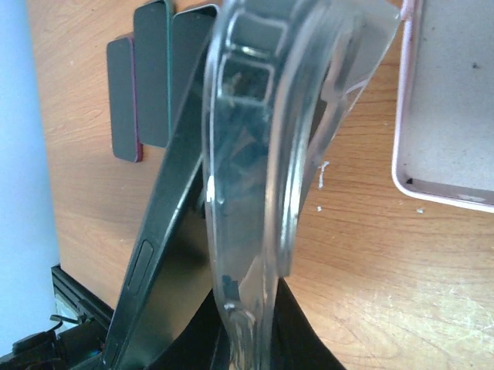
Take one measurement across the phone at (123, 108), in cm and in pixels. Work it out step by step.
True size: about 14.6 cm
Edges: (117, 39), (128, 160)
Size in the image = sqrt((128 - 117)^2 + (160 - 39)^2) = 121 px
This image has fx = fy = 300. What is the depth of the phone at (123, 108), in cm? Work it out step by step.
Depth = focal length * true size / size in the image = 300 * 14.6 / 121 = 36.2 cm
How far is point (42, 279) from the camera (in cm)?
74.4
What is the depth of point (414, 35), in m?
0.16
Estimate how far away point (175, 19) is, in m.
0.28
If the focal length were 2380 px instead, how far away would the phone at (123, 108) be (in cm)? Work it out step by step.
Depth = focal length * true size / size in the image = 2380 * 14.6 / 121 = 287.2 cm
